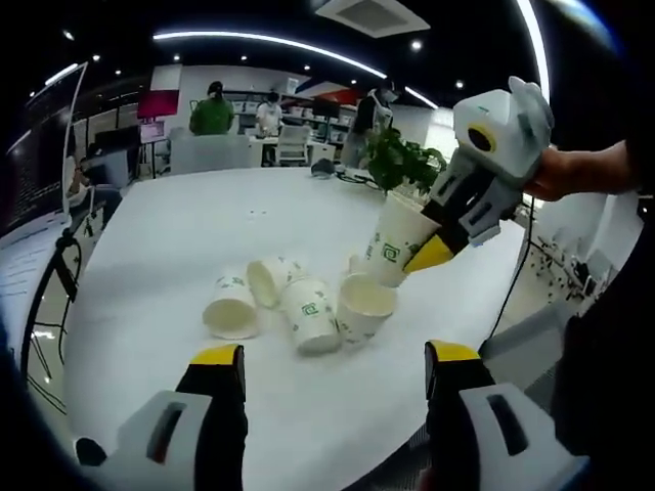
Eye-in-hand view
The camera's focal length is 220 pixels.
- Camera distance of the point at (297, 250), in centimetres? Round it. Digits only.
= 46
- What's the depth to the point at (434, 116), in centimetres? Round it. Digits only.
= 489
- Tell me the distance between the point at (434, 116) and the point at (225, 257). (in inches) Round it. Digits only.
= 260
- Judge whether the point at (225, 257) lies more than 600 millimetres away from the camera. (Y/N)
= N
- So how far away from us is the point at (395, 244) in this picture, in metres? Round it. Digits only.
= 0.20
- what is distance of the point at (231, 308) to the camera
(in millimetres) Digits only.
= 231
